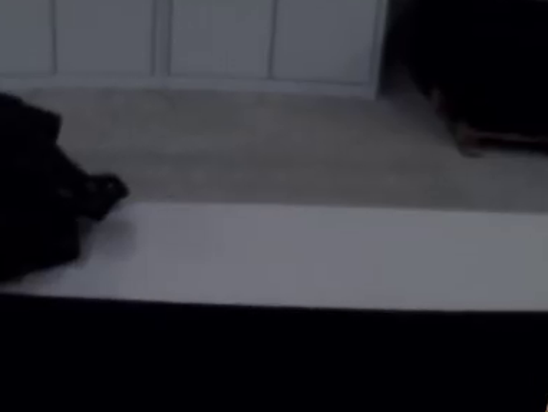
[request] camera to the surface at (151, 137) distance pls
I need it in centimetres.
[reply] 305.4 centimetres
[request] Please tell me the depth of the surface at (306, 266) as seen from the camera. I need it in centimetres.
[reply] 98.2 centimetres
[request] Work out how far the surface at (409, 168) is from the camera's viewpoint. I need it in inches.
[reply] 117.8 inches
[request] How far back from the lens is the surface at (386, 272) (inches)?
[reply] 38.7 inches
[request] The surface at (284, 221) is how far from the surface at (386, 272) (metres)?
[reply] 0.171 metres
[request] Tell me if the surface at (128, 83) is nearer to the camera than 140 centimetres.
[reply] no
